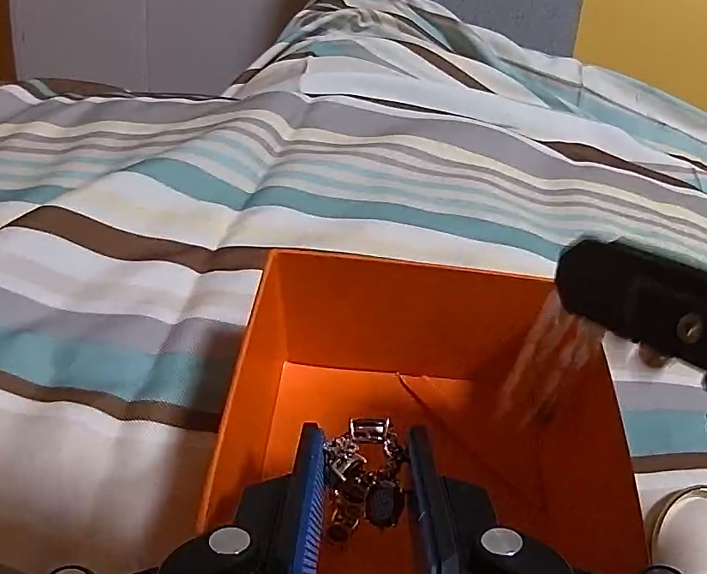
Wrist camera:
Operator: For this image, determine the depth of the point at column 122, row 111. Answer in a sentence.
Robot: The estimated depth of the point at column 122, row 111 from the camera is 36 cm.
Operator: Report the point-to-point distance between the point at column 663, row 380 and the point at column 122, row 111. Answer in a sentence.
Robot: The point at column 122, row 111 lies at a distance from the point at column 663, row 380 of about 39 cm.
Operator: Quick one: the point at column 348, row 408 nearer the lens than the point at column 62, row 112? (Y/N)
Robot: Y
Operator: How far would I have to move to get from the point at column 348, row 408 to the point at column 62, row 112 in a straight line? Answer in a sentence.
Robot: The distance of the point at column 348, row 408 from the point at column 62, row 112 is about 34 cm.
